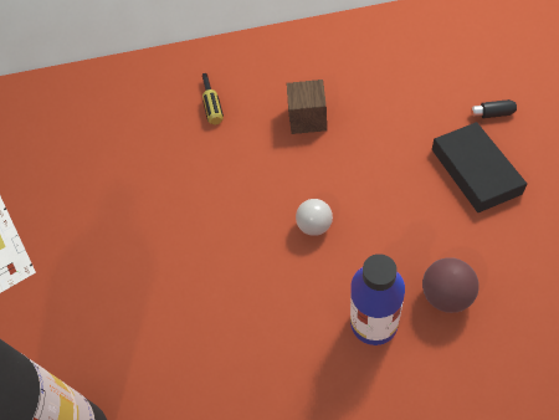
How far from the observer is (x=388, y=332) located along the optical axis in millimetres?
567

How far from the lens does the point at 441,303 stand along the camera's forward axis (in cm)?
57.1

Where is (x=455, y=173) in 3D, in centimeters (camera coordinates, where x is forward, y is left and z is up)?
(68.0, -21.2, 4.4)

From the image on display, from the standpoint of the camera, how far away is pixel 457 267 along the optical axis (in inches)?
22.41

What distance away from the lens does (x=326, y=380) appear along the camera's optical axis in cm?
57.8

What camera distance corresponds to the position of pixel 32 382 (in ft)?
1.427

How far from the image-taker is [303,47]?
84.6cm

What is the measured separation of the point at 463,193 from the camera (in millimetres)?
678

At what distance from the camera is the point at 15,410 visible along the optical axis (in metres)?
0.410

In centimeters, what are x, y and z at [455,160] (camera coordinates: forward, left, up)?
(67.8, -21.2, 5.9)

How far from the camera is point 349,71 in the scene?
810 mm

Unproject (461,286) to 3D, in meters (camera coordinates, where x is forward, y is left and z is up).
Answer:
(0.561, -0.181, -0.076)
